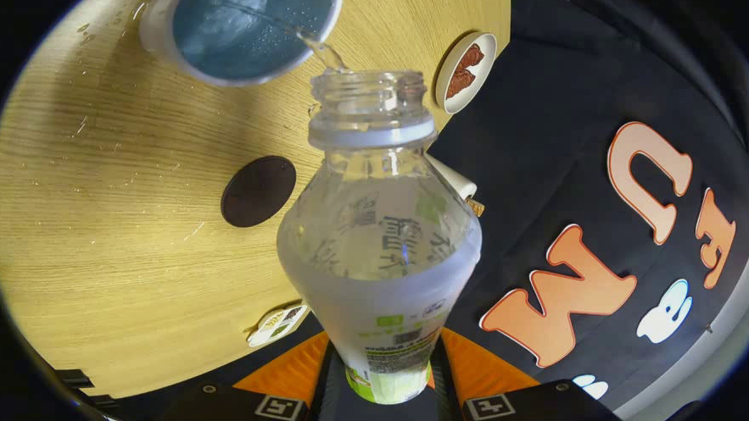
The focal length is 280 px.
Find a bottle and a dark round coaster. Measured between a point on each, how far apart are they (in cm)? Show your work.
Bottle: pixel (381, 255), depth ≈ 6.5 cm
Dark round coaster: pixel (258, 191), depth ≈ 26.4 cm
Gap across the image ≈ 13.8 cm
Depth gap = 26.4 - 6.5 = 19.9 cm
Distance = sqrt(gap across the image^2 + depth gap^2) = sqrt(13.8^2 + 19.9^2) = 24.2 cm
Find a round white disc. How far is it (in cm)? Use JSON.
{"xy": [466, 72], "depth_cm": 43.1}
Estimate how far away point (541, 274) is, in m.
0.574
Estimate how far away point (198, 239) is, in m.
0.234
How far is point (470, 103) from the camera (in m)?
0.663
